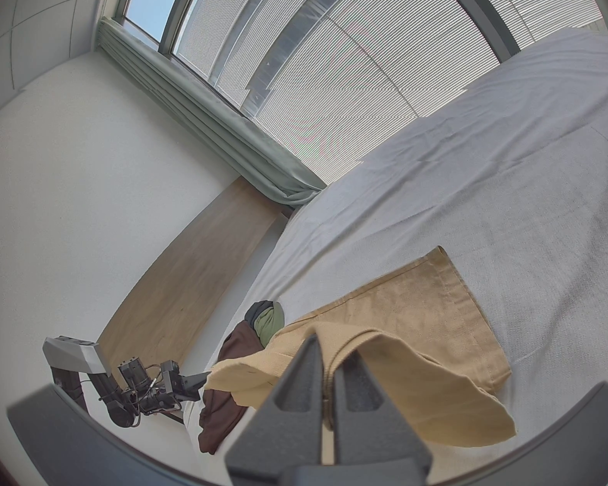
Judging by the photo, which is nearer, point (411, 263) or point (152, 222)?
point (411, 263)

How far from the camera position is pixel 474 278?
209mm

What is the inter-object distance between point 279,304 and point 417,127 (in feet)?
2.979

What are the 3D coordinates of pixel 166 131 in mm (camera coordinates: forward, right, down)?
(1181, -1028, -786)

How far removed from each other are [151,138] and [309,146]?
1.109m

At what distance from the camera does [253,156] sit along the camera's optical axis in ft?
4.015

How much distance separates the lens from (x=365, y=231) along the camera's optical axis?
51.8 centimetres

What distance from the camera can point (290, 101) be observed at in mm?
1023

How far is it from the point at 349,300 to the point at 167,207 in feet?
3.789

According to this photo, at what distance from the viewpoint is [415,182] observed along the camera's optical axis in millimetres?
466

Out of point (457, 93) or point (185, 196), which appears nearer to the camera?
point (457, 93)

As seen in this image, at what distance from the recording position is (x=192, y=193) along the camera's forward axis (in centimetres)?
116.7

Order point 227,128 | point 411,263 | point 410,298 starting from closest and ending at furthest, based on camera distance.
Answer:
1. point 410,298
2. point 411,263
3. point 227,128

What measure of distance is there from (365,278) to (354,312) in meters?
0.079

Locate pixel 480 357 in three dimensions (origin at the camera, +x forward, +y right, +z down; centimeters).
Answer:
(14.6, 18.0, 12.6)

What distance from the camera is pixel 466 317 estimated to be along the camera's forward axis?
183 mm

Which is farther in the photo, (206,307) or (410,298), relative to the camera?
(206,307)

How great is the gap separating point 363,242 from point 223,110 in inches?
47.81

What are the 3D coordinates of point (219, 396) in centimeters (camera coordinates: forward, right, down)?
(47.8, -24.9, 43.9)

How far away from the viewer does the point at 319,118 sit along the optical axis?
1.049 metres

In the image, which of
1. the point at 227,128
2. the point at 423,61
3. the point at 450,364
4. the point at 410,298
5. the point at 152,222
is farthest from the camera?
the point at 227,128

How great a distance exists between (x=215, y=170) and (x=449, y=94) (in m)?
1.509

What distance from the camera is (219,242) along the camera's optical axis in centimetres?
112.7
